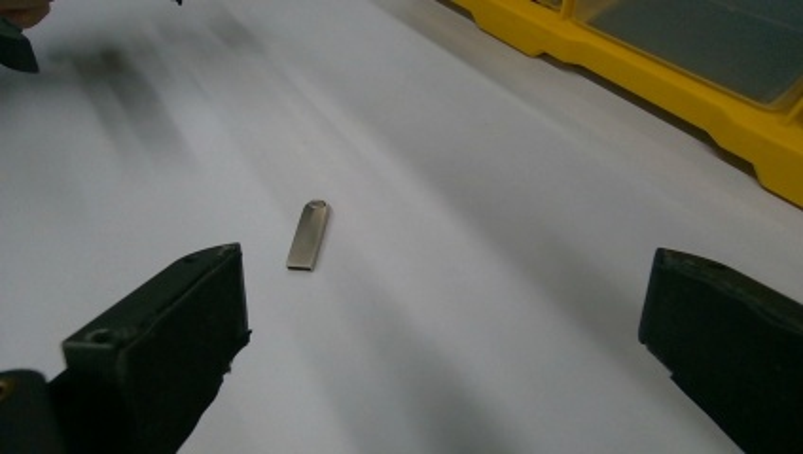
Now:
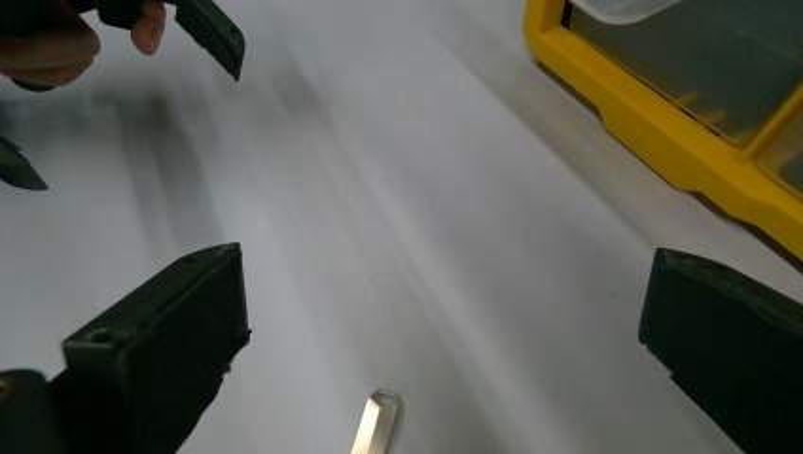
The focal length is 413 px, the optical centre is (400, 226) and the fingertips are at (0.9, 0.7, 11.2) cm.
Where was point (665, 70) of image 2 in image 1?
out of view
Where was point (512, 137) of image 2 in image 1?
[409, 42]
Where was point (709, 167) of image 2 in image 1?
[542, 27]
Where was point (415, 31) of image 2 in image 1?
out of view
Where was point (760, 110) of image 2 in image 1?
out of view
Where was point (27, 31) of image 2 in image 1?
out of view
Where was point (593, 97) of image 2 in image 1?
[465, 2]
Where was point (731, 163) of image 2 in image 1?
[557, 22]
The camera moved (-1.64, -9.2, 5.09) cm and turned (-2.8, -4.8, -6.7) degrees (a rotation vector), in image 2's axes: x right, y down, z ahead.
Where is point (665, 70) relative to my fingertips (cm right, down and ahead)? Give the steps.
In image 1: out of view, so can't triangulate
Depth by eye ≈ 19.2 cm
Right of the camera = (x - centre x) · depth / focal length = (665 - 400) · 19.2 / 413 = 12.3 cm
Down from the camera = (y - centre y) · depth / focal length = (70 - 226) · 19.2 / 413 = -7.3 cm
From the fingertips = (right, down, depth) - fingertips = (12.3, -7.3, 19.2) - (0.9, 0.7, 11.2) = (11.4, -8.0, 8.0) cm
Is that point where the fingertips would close? no
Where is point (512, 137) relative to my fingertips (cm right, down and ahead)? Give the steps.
In image 1: (409, 42)
Lens distortion: small
With the camera's turn undone = (409, 42) rotated by (2.8, 4.8, 6.7) degrees = (468, 20)
Shift in y = 20 - 137 = -117 px
Pixels from centre = 20 - 226 = -206 px
Depth = (focal length · move down - pixels from centre · move ahead) / shift = (413 · (-9.2) - (-206) · 5.09) / (-117) = (-3799.6 - (-1048.54)) / (-117) = -2751.06 / (-117) = 23.5 cm
Right of the camera = (x - centre x) · depth / focal length = (512 - 400) · 23.5 / 413 = 6.4 cm
Down from the camera = (y - centre y) · depth / focal length = (137 - 226) · 23.5 / 413 = -5.1 cm
From the fingertips = (right, down, depth) - fingertips = (6.4, -5.1, 23.5) - (0.9, 0.7, 11.2) = (5.5, -5.8, 12.3) cm
Is that point where the fingertips would close? no
